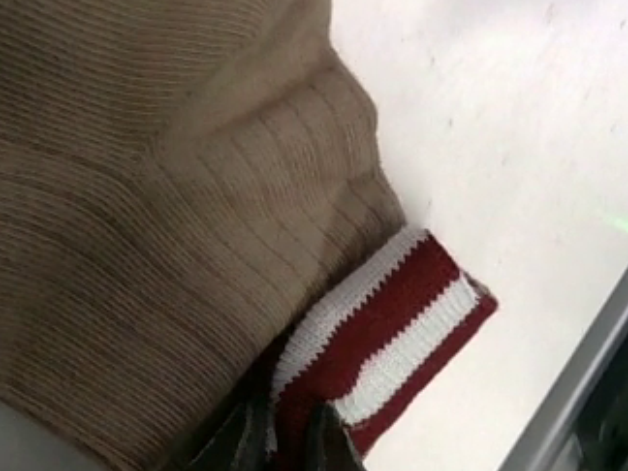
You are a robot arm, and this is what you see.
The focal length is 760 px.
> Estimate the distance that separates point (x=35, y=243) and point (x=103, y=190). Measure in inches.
approx. 0.5 inches
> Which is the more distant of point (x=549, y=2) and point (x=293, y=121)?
point (x=549, y=2)
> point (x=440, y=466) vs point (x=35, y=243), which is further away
point (x=440, y=466)
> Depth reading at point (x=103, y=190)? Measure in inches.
approx. 4.4 inches
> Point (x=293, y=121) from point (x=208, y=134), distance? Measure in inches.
approx. 0.7 inches
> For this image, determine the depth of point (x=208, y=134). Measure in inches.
approx. 4.9 inches
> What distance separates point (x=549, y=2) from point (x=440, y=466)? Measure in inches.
approx. 5.1 inches
